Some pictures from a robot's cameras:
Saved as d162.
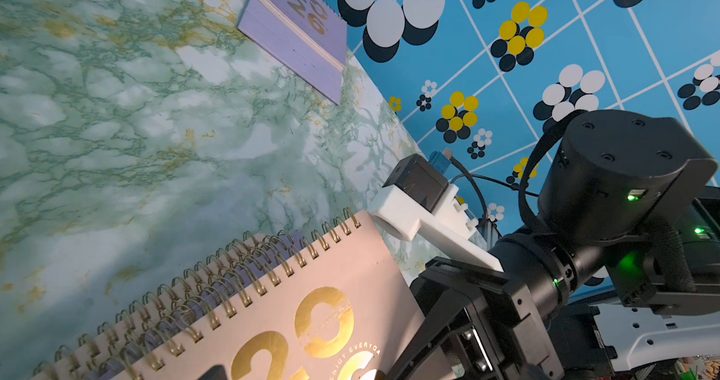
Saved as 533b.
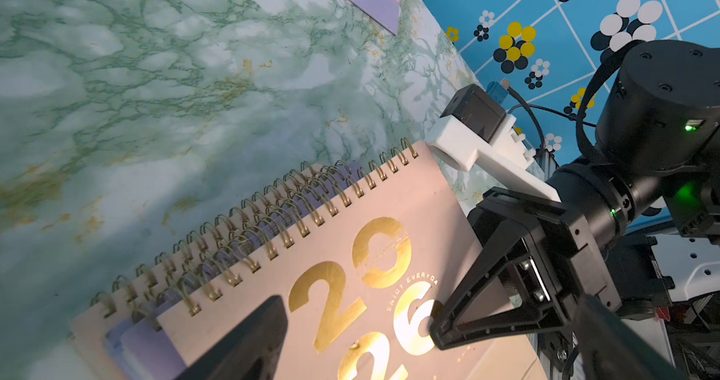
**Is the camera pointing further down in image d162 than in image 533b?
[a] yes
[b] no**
[b]

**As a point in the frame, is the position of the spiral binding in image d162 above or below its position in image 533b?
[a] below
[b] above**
[a]

